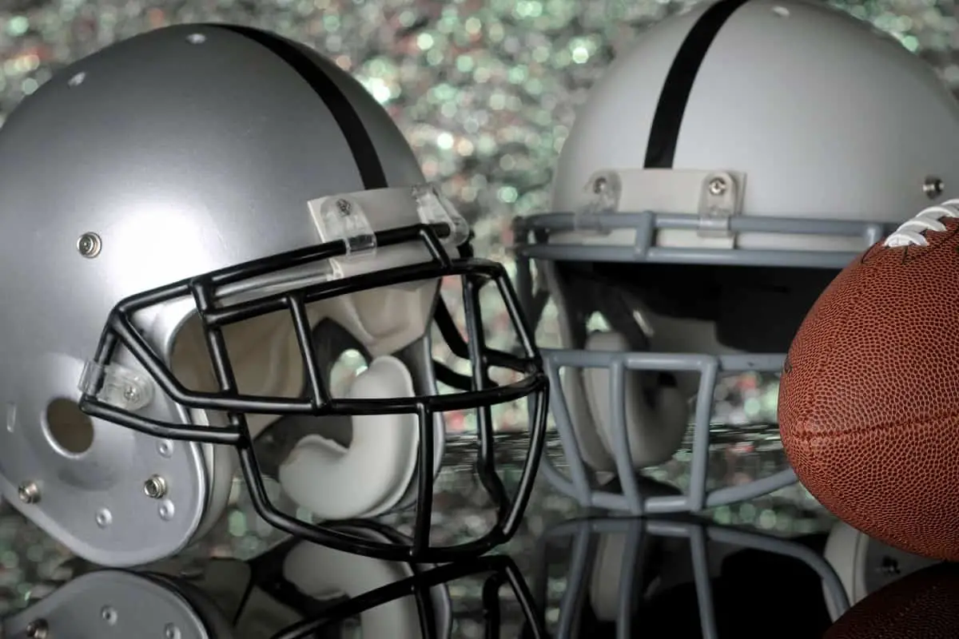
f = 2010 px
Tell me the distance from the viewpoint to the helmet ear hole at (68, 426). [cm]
It's about 100.9 centimetres away.
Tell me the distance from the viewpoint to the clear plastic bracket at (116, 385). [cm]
It's about 93.9 centimetres away.
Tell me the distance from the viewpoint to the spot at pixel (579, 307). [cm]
It's about 113.0 centimetres away.
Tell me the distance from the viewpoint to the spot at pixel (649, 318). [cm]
It's about 117.8 centimetres away.
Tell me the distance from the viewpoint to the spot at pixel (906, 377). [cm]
It's about 85.3 centimetres away.
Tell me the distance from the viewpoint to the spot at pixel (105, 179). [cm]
It's about 94.1 centimetres away.
